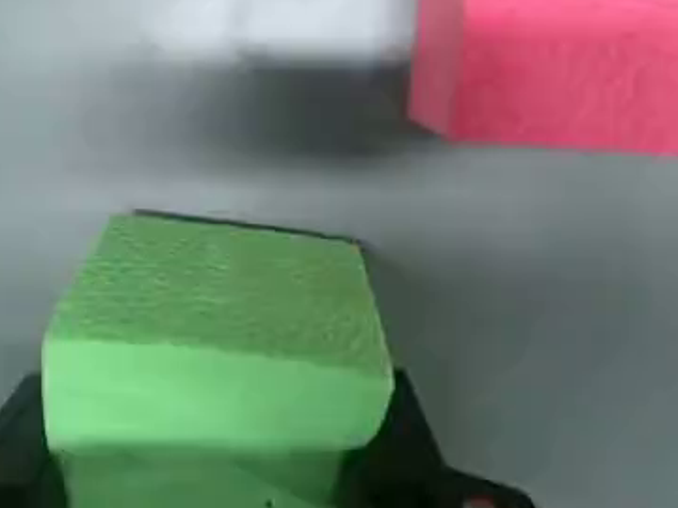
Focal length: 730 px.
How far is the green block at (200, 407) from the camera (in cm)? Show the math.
Physical span ≈ 5.3 cm
Opposite edges: (44, 377), (367, 440)
Apparent span = √((367 - 44)² + (440 - 377)²) = 329 px
Distance = focal length · physical span / apparent span = 730 · 5.3 / 329 = 11.8 cm
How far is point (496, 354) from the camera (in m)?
0.19
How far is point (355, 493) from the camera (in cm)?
11.3
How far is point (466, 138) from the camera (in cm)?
12.4
